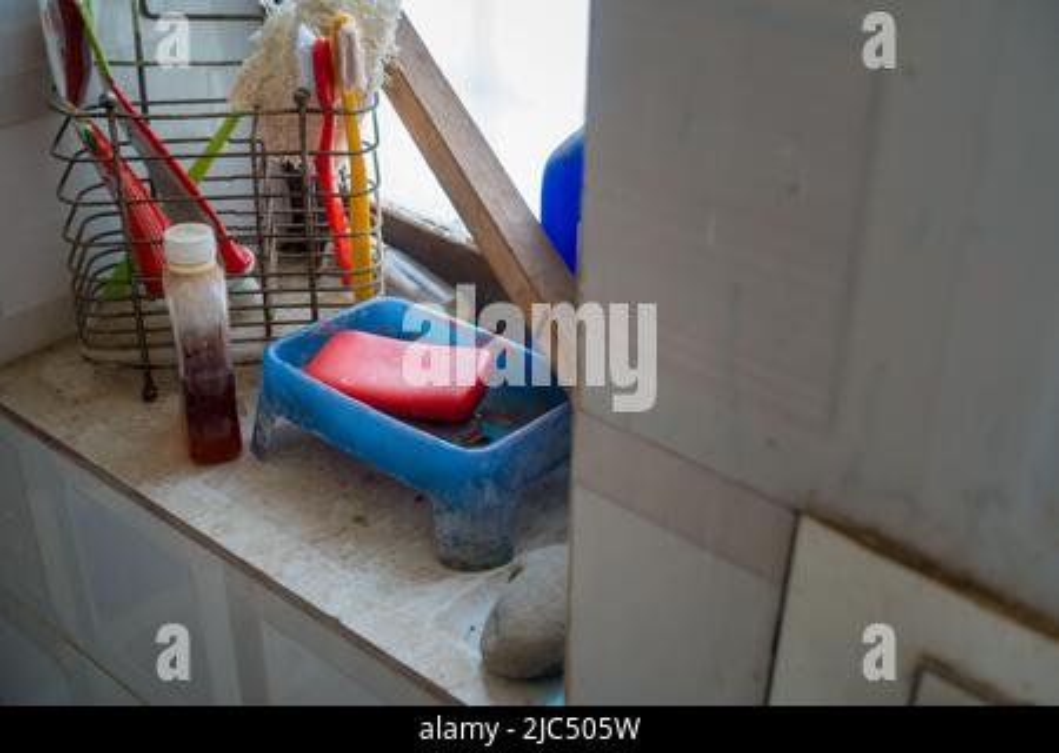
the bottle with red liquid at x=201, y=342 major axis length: 4.2 inches
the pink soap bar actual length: 3.1 inches
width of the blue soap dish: 2.9 inches
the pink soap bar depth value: 32.8 inches
